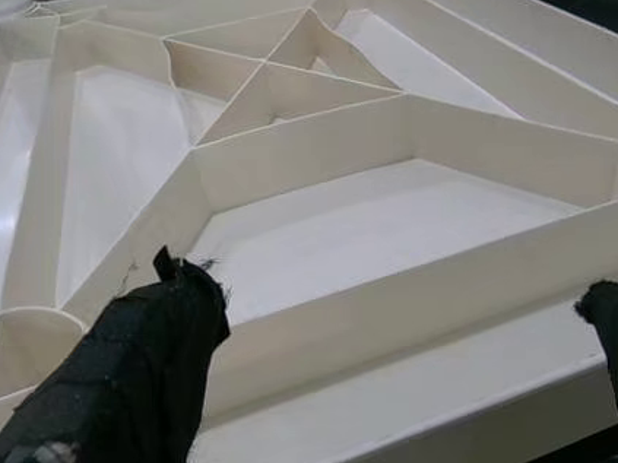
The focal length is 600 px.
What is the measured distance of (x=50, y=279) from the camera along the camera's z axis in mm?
230

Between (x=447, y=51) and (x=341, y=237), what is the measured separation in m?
0.176

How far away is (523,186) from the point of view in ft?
0.751

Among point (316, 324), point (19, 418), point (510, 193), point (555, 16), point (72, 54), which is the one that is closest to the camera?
point (19, 418)

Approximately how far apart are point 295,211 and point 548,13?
0.181 m

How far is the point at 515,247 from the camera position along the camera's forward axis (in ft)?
0.539

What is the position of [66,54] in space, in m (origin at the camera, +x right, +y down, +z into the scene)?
(-0.161, -0.118, 0.412)

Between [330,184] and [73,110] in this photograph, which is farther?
[73,110]

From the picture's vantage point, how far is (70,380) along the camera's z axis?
0.068 meters

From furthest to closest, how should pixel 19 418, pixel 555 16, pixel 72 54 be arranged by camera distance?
pixel 72 54, pixel 555 16, pixel 19 418

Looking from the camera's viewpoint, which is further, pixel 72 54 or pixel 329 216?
pixel 72 54

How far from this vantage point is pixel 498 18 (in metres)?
0.353

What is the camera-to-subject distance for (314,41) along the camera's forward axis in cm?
36.3

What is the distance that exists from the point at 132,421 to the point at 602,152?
0.604 ft

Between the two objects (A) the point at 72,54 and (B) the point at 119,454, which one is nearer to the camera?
(B) the point at 119,454

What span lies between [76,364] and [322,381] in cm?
10.7

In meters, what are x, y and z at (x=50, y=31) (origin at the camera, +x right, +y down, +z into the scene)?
(-0.182, -0.142, 0.437)

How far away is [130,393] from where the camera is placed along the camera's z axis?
69 millimetres

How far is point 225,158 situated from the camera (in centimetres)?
24.1

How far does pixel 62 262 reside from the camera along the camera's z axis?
0.803ft

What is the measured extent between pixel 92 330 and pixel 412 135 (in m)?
0.197

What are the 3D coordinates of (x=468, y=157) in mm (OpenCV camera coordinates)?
(66, -31, 242)

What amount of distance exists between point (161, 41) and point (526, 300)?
0.276m
